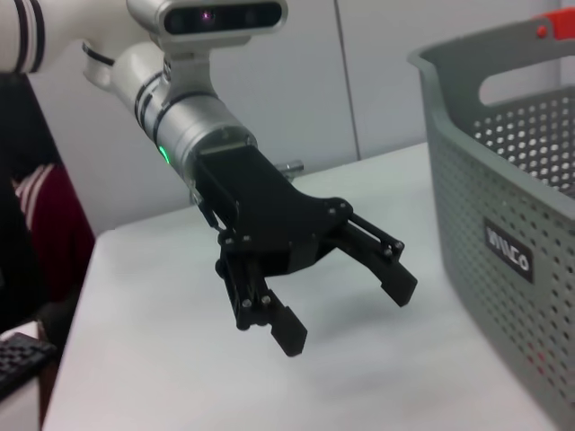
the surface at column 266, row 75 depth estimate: 28 inches
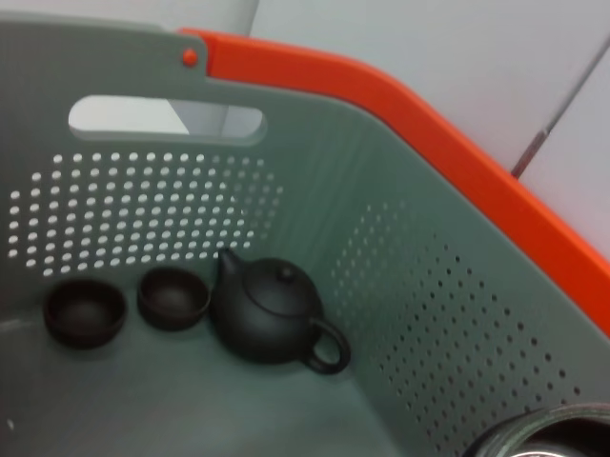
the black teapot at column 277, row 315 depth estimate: 15 inches
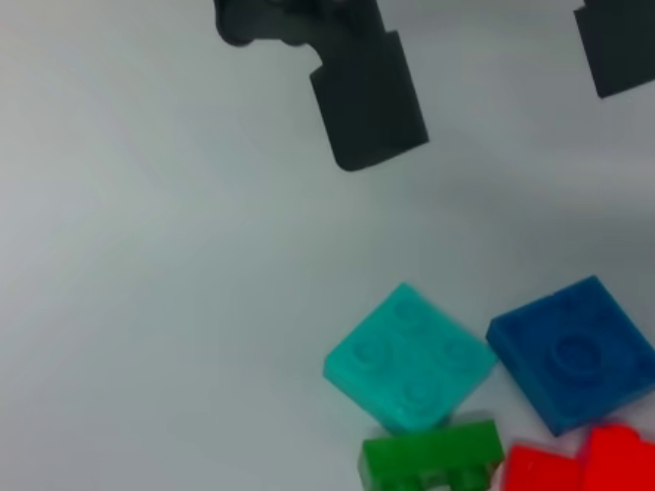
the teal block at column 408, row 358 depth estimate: 9 inches
